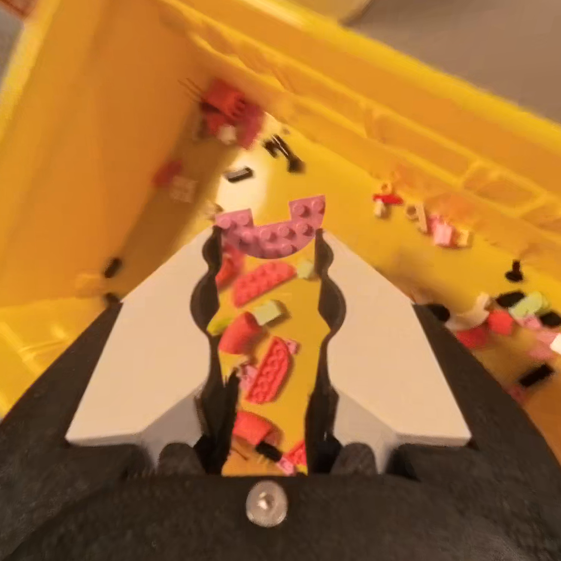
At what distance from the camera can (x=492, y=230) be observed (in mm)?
166

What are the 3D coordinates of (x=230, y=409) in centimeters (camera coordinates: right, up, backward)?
(-3.3, -8.6, -23.3)

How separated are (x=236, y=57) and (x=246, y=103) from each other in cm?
5.0

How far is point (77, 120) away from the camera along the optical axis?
0.18 metres

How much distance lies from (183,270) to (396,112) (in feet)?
0.30

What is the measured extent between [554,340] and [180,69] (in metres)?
0.26

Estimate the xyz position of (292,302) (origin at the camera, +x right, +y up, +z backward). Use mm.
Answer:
(7, -14, -220)

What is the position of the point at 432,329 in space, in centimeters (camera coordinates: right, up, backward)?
(3.8, -1.2, -8.8)

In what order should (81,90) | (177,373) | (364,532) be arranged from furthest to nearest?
1. (81,90)
2. (177,373)
3. (364,532)

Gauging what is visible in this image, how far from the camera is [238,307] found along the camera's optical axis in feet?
0.75

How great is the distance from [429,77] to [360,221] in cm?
10.8

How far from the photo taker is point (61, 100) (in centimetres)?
17.0

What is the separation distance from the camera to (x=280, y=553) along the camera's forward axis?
1.83 inches

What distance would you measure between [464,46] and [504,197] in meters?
0.11

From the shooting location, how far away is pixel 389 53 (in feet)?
0.33

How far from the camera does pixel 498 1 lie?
0.18 metres

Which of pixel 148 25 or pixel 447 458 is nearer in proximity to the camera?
pixel 447 458

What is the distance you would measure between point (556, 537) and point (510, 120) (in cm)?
9.3

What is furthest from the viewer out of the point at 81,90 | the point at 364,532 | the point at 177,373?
the point at 81,90

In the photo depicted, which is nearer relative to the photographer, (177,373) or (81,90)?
(177,373)

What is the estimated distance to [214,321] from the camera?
0.24 m

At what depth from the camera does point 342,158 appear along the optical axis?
0.674ft
